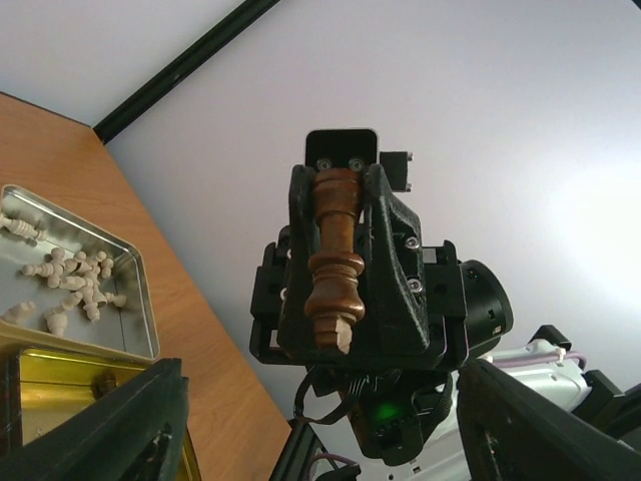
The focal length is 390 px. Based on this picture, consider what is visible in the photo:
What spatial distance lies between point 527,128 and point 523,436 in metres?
0.768

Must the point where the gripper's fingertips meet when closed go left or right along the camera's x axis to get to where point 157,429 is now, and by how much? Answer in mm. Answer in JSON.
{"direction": "left", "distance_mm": 35}

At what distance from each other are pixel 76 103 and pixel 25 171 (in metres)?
0.273

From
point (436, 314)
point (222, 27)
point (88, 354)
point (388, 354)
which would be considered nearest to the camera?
point (388, 354)

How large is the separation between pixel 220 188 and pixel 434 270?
0.678m

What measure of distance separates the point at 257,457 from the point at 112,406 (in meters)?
0.592

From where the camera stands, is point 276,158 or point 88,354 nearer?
point 88,354

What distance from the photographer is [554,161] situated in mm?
701

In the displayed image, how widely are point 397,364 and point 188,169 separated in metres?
0.751

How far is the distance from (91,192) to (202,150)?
0.249 m

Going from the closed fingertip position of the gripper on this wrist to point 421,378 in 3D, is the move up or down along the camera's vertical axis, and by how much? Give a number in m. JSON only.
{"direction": "down", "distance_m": 0.063}

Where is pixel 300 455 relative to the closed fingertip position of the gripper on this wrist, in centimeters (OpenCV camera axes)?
(-3.0, 34.1, 59.0)

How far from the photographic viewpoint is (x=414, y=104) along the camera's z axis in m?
0.746

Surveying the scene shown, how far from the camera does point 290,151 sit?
790 mm

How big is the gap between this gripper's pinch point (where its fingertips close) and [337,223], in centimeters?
4.6

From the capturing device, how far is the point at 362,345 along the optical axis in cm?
16.8

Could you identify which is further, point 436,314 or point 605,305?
point 605,305

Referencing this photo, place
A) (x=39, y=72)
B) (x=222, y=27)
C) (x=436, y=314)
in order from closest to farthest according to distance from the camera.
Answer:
(x=436, y=314)
(x=39, y=72)
(x=222, y=27)

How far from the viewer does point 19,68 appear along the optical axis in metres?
0.606

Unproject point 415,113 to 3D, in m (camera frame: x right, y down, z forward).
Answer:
(0.187, -0.244, 0.746)

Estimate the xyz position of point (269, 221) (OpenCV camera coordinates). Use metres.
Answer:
(-0.096, -0.040, 0.795)

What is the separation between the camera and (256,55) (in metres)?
0.803

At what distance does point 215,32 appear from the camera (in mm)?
796

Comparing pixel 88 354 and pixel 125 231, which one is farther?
pixel 125 231

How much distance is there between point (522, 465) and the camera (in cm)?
6.9

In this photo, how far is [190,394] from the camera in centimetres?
54.2

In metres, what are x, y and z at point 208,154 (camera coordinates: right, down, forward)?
(-0.227, -0.181, 0.818)
